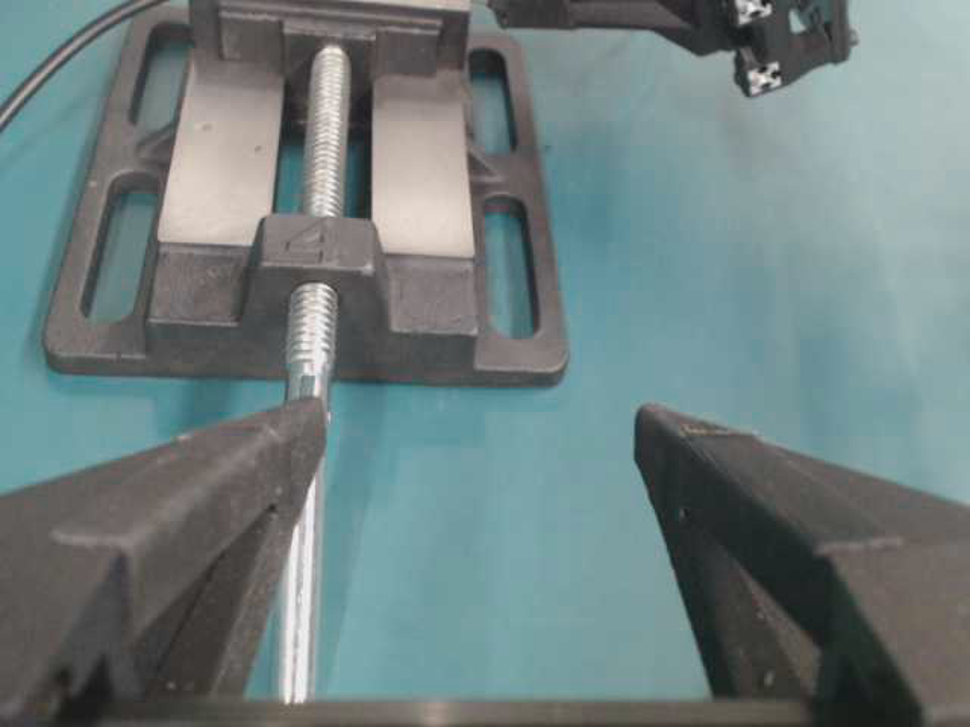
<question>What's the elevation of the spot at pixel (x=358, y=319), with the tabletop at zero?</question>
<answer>0.029 metres</answer>
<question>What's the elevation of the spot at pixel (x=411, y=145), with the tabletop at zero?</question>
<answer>0.027 metres</answer>
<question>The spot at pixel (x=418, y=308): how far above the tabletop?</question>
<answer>0.025 metres</answer>
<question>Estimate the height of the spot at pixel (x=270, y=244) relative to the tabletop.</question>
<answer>0.049 metres</answer>
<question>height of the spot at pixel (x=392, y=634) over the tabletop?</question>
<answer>0.000 metres</answer>
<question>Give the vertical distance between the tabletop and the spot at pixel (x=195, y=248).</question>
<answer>0.027 metres</answer>
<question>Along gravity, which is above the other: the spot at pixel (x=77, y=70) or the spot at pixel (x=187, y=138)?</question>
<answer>the spot at pixel (x=187, y=138)</answer>
